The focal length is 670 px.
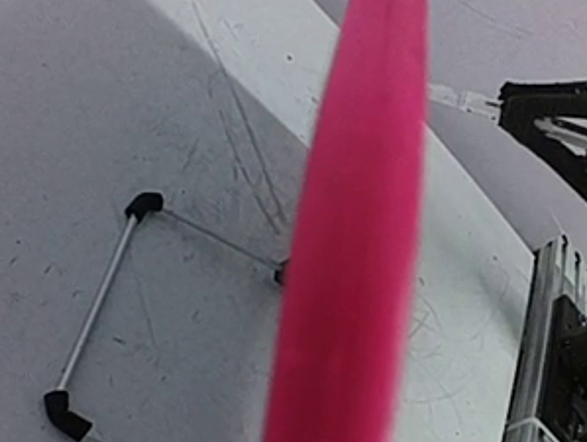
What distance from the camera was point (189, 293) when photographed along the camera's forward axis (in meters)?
0.370

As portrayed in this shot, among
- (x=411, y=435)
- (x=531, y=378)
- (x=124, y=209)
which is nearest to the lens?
(x=124, y=209)

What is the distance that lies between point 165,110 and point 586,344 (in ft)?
1.447

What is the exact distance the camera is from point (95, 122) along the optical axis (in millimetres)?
393

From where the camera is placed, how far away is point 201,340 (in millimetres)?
358

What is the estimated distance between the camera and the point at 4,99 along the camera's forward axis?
0.356m

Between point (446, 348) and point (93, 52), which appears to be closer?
point (93, 52)

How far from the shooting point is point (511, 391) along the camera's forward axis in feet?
1.811

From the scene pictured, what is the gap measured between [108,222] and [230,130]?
14.7 cm

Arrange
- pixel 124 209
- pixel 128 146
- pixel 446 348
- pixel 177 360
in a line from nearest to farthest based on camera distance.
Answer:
pixel 177 360, pixel 124 209, pixel 128 146, pixel 446 348

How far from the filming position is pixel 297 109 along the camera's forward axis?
1.808 feet

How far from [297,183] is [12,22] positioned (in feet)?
0.764

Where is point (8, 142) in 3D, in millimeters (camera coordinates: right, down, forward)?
(-155, -45, 342)

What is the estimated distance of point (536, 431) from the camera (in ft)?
1.706

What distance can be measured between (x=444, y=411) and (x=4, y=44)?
39.5 centimetres

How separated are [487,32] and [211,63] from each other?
0.331m

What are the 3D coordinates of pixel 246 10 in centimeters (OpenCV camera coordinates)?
(-4.3, -19.1, 58.8)

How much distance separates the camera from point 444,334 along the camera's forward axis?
52.4 centimetres

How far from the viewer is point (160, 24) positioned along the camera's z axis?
1.614ft

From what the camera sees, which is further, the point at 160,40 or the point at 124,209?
the point at 160,40

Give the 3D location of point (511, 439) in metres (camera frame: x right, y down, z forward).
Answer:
(0.181, 0.178, 0.511)

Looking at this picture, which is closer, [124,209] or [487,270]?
[124,209]

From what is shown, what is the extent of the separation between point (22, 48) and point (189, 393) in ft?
0.766
